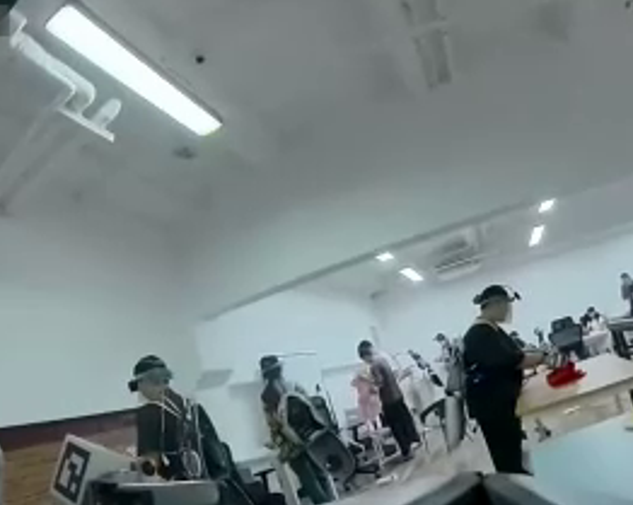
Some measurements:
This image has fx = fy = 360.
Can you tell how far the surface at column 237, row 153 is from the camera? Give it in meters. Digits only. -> 3.232
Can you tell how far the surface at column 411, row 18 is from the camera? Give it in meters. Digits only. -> 2.318
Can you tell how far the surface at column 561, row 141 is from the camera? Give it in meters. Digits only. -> 2.436
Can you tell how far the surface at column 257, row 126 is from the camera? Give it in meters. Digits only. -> 3.264
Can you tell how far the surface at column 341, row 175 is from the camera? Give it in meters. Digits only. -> 3.225
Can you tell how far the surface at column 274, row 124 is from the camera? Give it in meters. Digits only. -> 3.334
